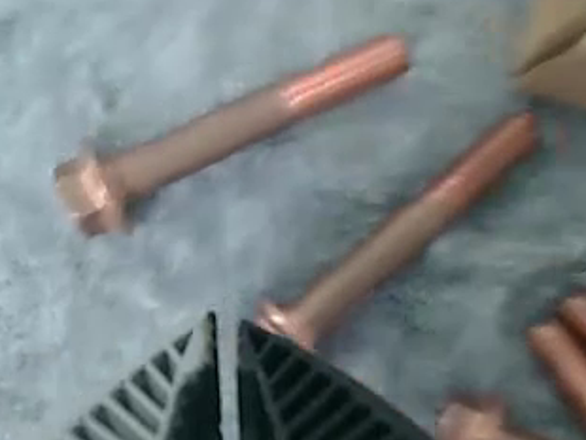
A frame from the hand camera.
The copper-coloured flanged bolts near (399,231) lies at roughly sixteen centimetres from the camera.
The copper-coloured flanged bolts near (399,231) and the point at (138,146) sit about five centimetres from each other.
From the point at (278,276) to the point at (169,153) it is three centimetres.
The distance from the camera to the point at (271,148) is sixteen centimetres.
